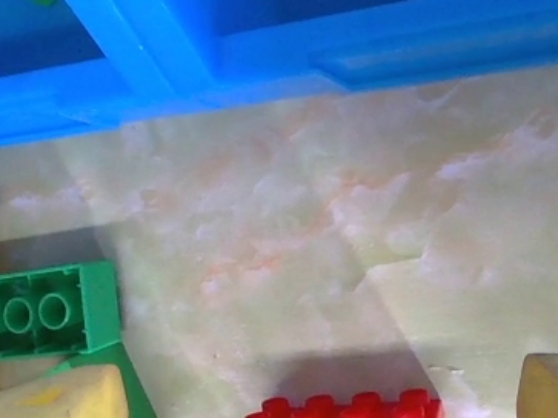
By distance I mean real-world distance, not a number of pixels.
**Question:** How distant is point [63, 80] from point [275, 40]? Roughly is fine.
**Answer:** 0.07 meters.

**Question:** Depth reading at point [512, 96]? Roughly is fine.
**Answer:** 0.19 meters.

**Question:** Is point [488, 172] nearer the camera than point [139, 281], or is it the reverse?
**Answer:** Point [488, 172].

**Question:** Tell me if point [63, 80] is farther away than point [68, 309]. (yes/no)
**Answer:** No.

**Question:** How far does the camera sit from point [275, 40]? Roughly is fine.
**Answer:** 0.16 meters.

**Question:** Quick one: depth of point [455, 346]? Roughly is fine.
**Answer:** 0.20 meters.

